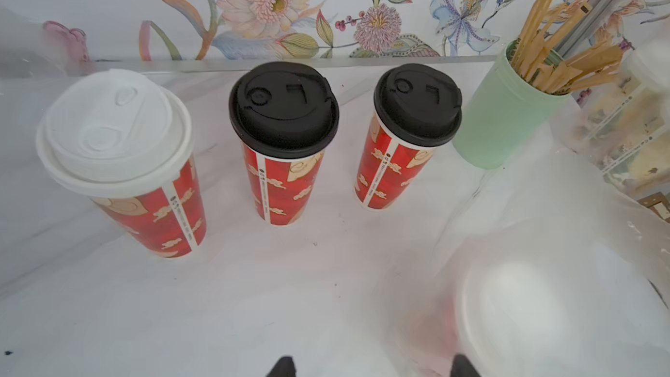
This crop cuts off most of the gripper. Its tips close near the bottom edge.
| lateral correction for the mint-green straw cup located at (503, 118) | right |
| fingers to the mint-green straw cup located at (503, 118) forward along the approach axis | 37 cm |
